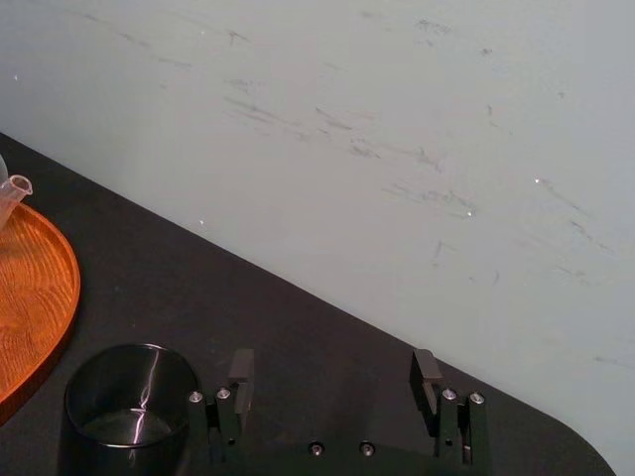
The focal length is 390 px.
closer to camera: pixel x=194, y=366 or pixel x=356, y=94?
pixel x=194, y=366
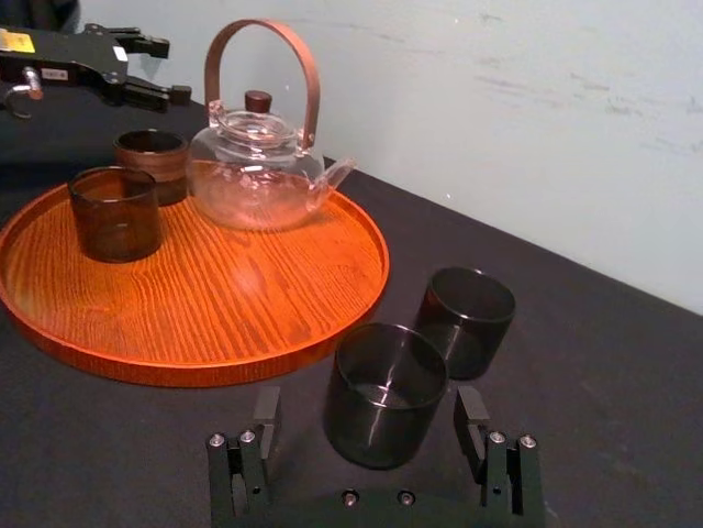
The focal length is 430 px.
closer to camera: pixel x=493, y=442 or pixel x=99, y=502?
pixel x=493, y=442
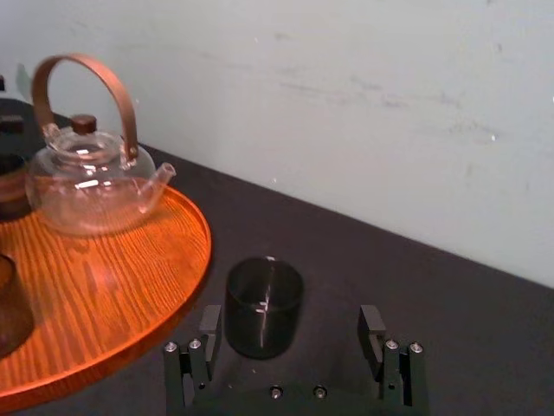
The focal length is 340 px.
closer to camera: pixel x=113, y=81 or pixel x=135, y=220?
pixel x=113, y=81
